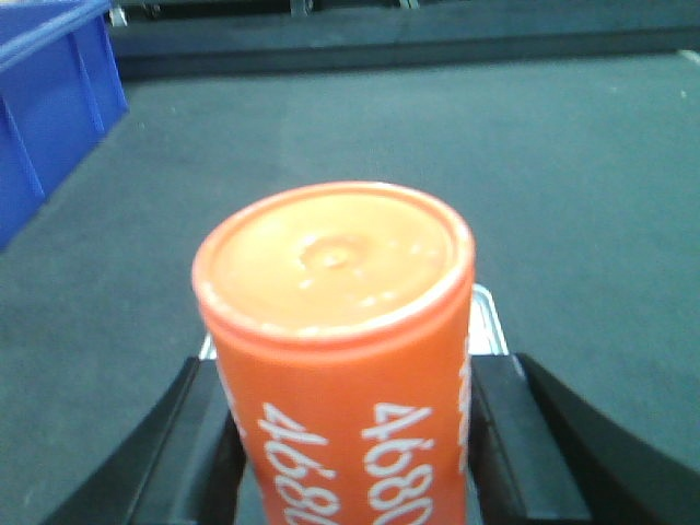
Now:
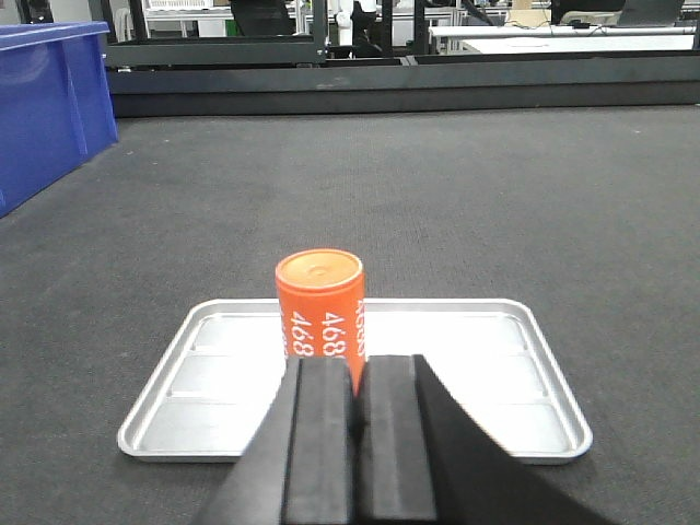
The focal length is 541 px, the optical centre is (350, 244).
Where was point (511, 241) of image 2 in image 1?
[484, 221]
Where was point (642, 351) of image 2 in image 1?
[577, 327]
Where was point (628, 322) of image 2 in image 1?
[570, 301]
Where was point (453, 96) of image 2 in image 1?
[443, 50]
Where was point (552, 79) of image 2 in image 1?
[539, 31]
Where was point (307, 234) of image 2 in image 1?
hidden
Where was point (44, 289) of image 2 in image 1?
[96, 280]
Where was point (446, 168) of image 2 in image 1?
[433, 139]
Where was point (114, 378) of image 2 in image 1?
[169, 362]
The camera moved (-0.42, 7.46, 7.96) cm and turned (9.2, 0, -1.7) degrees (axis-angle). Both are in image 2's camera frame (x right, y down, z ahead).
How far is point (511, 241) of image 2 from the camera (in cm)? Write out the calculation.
In image 1: (484, 221)
Lens distortion: small
With the camera's turn undone = (484, 221) rotated by (-9.2, 0, 1.7) degrees = (484, 312)
Parallax in y = 312 - 241 = 71 px
Pixels from centre = 312 - 244 = 68 px
Depth = (focal length × move down - pixels from centre × move ahead) / parallax = (541 × 7.46 - 68 × 7.96) / 71 = (4035.86 - 541.28) / 71 = 3494.58 / 71 = 49.2 cm
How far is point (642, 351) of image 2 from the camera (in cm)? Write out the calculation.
In image 1: (577, 327)
Lens distortion: small
With the camera's turn undone = (577, 327) rotated by (-9.2, 0, 1.7) degrees = (582, 426)
Parallax in y = 426 - 351 = 75 px
Pixels from centre = 426 - 244 = 182 px
Depth = (focal length × move down - pixels from centre × move ahead) / parallax = (541 × 7.46 - 182 × 7.96) / 75 = (4035.86 - 1448.72) / 75 = 2587.14 / 75 = 34.5 cm
